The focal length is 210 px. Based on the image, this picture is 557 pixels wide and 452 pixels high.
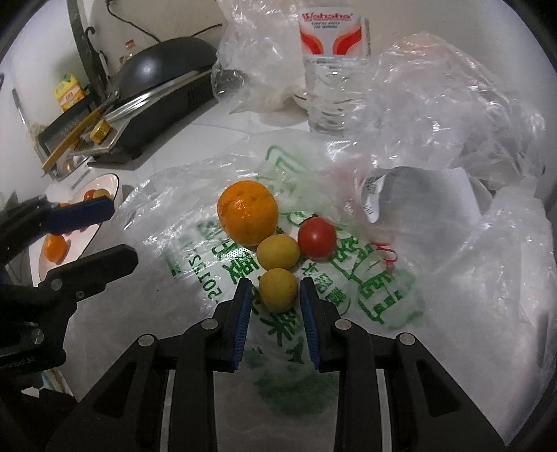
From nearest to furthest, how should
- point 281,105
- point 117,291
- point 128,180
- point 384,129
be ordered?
point 384,129, point 117,291, point 128,180, point 281,105

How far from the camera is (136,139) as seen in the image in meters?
0.281

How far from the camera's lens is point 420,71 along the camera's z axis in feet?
0.274

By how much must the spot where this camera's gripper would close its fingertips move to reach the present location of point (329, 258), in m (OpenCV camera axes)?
(0.036, -0.016, 0.012)

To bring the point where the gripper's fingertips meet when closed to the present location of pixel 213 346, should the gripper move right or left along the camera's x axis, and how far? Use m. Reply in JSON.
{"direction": "left", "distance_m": 0.024}

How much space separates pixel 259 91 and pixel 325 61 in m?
0.175

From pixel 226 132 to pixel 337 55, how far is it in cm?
20.4

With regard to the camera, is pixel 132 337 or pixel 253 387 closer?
pixel 253 387

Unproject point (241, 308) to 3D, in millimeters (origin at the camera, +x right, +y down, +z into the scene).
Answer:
(-15, 36, 90)

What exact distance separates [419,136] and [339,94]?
92mm

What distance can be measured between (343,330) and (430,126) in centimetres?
12.3

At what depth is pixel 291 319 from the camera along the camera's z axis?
4.80 inches

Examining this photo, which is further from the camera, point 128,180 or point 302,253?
point 128,180

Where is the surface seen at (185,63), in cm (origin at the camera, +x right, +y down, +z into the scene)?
(-18.6, -33.8, 31.6)

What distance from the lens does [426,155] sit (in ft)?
0.303

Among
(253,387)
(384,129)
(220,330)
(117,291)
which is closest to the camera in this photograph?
(220,330)

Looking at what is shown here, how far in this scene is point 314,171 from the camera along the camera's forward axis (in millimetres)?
136

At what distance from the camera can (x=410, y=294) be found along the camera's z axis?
0.112 meters

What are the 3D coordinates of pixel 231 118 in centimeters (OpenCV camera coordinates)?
(-7.4, -18.4, 32.3)

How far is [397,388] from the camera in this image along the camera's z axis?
0.157 feet

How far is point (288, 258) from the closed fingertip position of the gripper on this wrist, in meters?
0.019

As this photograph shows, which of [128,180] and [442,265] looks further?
[128,180]

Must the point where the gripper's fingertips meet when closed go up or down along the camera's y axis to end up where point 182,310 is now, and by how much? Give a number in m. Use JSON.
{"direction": "down", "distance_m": 0.022}

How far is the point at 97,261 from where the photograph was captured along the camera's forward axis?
0.256ft

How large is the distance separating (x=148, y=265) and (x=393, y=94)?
0.224m

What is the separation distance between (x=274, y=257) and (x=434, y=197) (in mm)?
99

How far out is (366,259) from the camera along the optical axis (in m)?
0.133
